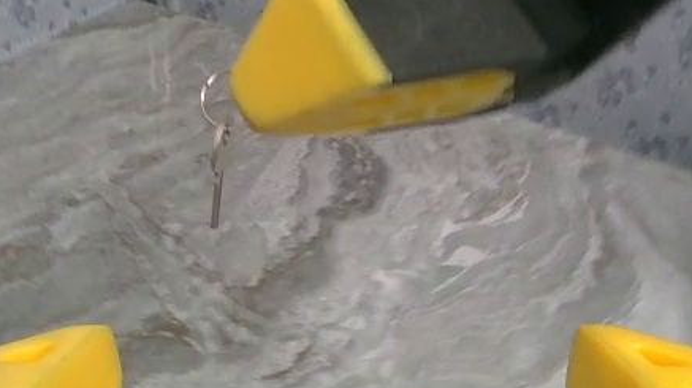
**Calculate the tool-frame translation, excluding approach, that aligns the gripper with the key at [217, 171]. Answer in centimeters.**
It's 9.2 centimeters left and 18.0 centimeters down in the gripper's frame.

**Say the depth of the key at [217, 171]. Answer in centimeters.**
That's 49.8 centimeters.

